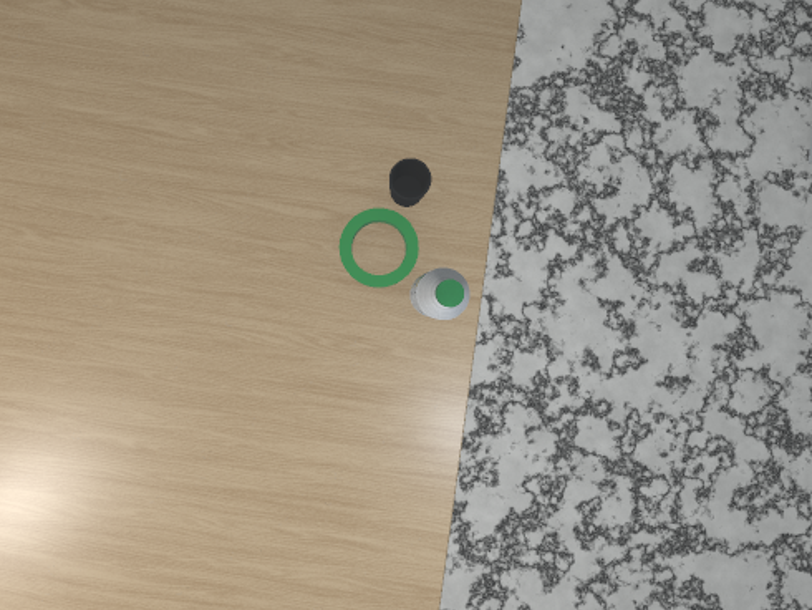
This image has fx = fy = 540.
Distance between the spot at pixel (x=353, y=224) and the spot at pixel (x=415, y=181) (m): 0.110 m
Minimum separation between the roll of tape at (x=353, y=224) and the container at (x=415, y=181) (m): 0.013 m
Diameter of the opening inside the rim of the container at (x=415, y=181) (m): 0.049 m
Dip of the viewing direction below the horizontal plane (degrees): 86 degrees
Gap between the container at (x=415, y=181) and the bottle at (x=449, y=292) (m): 0.094 m
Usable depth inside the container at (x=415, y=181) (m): 0.070 m
